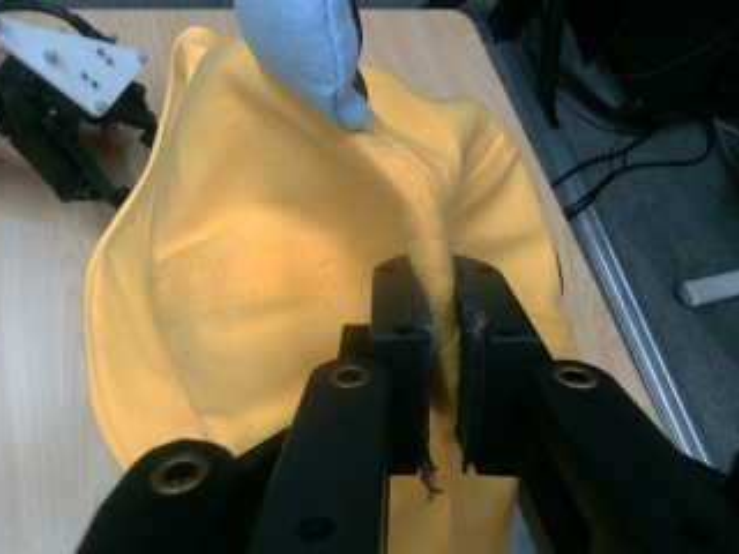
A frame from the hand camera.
Q: Depth to point <259, 382>, please. Report lengths in metres.
A: approximately 0.14 m
Q: What's the depth of point <405, 437> in this frame (metres)?
A: approximately 0.08 m
Q: How far does the camera sit from point <546, 88> (metres)?
A: approximately 1.45 m
Q: Compute the depth of point <356, 368> in camera coordinates. Report lengths in metres.
A: approximately 0.08 m
